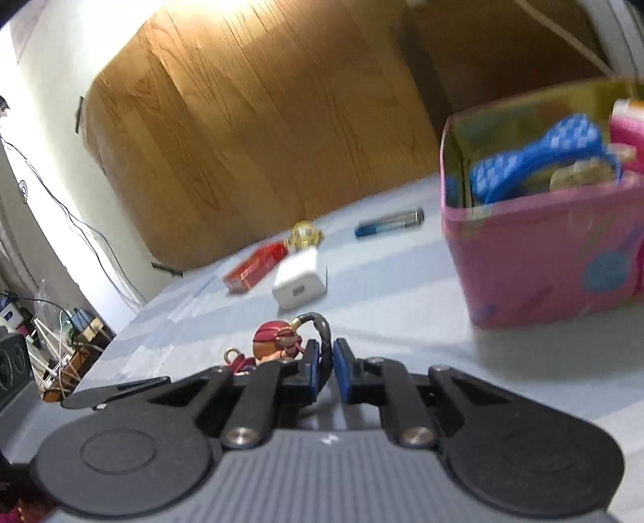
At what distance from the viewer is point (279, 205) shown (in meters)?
0.547

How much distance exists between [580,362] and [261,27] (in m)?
0.556

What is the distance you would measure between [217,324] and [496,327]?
0.999 feet

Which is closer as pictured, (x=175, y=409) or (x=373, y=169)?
(x=175, y=409)

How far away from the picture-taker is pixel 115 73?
41.8 cm

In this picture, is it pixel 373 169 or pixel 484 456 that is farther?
pixel 373 169

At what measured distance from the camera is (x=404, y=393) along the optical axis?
0.246 ft

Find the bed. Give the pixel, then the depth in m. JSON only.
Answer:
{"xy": [389, 275], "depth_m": 0.249}

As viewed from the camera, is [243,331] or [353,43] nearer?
[243,331]

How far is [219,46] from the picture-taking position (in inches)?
14.78

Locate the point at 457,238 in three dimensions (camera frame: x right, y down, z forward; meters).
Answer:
(0.060, -0.019, 0.132)

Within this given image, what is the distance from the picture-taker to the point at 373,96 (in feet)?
1.328

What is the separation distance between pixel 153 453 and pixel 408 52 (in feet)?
1.640

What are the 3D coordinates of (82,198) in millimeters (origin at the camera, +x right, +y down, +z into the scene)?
(-745, -240, 655)

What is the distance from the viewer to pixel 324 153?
1.561 feet

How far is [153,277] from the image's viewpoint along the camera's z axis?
75.7 centimetres

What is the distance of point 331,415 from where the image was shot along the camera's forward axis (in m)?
0.140

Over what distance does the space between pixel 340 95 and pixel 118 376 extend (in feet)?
1.868
